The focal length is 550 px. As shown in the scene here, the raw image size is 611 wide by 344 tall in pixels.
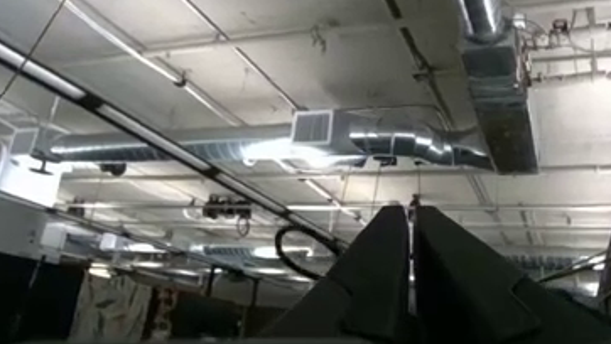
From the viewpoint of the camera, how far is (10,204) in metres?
5.575

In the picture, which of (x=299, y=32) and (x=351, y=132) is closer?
(x=299, y=32)

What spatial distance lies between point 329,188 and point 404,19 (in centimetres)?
254.8

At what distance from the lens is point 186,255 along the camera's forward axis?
590.8 cm

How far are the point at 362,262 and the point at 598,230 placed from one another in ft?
19.624

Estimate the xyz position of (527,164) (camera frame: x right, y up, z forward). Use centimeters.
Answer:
(162.3, 5.2, 385.7)

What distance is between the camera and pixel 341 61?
11.767 feet

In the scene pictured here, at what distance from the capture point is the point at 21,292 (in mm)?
5253

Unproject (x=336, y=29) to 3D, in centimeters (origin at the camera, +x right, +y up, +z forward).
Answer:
(19.4, 87.0, 328.6)

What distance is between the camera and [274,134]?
13.272ft

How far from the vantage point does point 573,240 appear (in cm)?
550.5

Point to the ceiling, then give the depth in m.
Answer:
[297,69], 3.752 m

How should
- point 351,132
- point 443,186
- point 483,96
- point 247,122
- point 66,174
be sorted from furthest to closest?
point 66,174 → point 443,186 → point 247,122 → point 351,132 → point 483,96

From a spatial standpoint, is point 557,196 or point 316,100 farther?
point 557,196

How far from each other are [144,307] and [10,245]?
4.601 feet

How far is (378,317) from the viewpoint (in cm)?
6.4

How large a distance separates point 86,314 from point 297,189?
2389mm

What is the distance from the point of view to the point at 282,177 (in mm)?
5343
